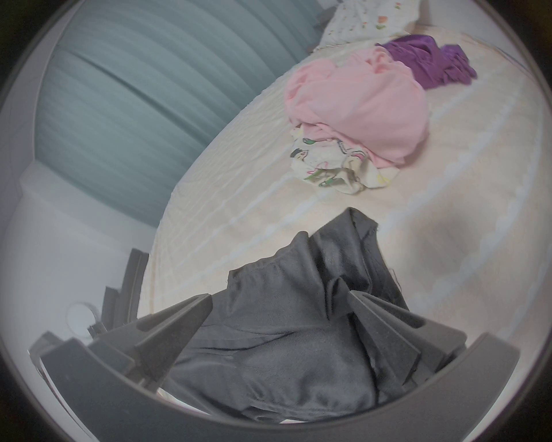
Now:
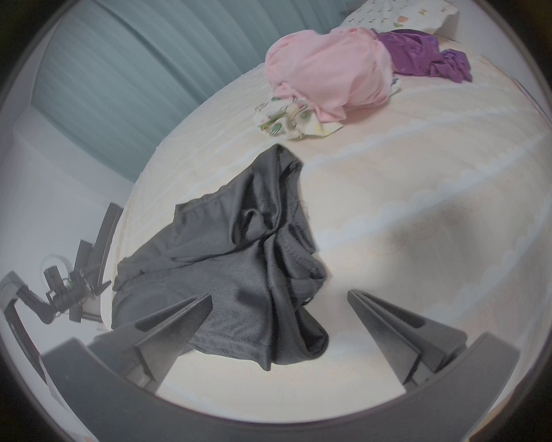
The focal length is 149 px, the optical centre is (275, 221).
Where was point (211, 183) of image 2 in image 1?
[262, 244]
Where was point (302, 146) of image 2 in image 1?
[368, 202]
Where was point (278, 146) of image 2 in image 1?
[350, 210]
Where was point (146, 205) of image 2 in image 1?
[177, 259]
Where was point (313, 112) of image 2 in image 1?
[369, 160]
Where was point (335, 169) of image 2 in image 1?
[411, 226]
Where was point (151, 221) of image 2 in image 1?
[189, 281]
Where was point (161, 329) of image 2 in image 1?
on the gripper
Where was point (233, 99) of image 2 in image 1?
[247, 138]
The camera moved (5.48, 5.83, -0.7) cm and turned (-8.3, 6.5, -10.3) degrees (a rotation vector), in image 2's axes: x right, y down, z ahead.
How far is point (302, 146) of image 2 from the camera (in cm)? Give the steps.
Same point in image 1: (368, 202)
Lens distortion: too large to triangulate
Depth ≈ 16.1 cm
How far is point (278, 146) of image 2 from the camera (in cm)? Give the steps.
Same point in image 1: (350, 210)
Lens distortion: small
Corrected for the turn = (350, 210) rotated by (8.3, -6.5, 10.3) degrees = (333, 201)
Disparity in x = 333 - 278 = 55 px
Pixels from centre = 333 - 275 = 58 px
Depth = (focal length * move right - pixels from centre * move ahead) / disparity = (149 * 5.48 - 58 * (-0.7)) / 55 = (816.52 - (-40.6)) / 55 = 857.12 / 55 = 15.6 cm
